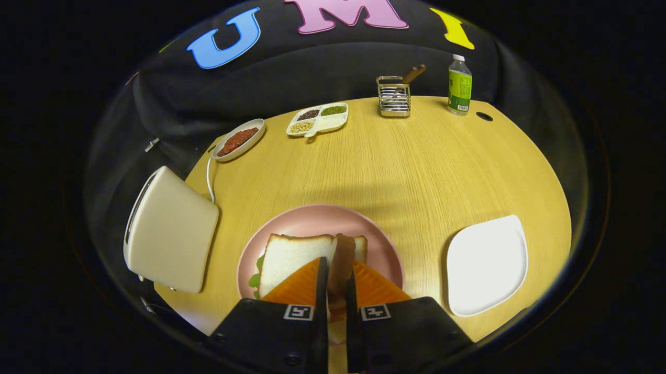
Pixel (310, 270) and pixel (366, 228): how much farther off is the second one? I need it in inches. 3
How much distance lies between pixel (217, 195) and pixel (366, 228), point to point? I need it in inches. 14
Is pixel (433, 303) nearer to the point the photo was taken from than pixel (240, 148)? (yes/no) yes
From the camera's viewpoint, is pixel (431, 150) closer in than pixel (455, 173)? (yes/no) no
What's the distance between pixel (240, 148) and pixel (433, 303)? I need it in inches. 20
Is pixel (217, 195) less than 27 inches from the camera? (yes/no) yes
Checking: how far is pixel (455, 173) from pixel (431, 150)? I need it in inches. 3
